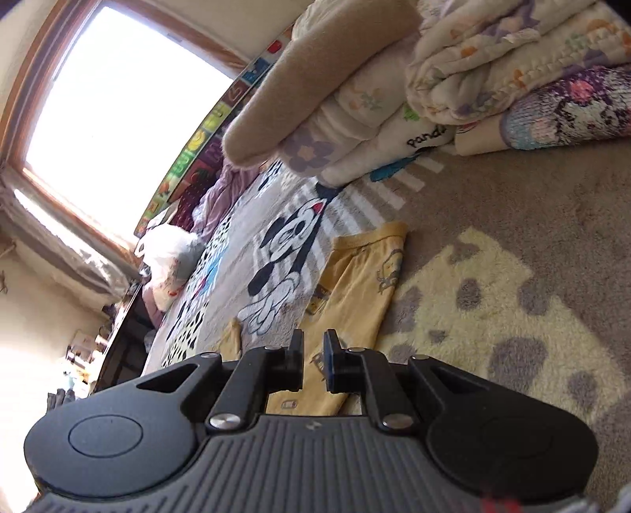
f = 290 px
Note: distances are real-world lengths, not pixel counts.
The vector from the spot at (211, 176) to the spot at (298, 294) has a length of 1.54 meters.
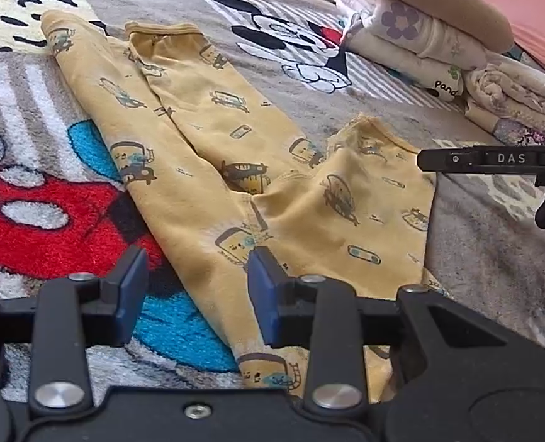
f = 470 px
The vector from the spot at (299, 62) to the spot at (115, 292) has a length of 0.44 meters.
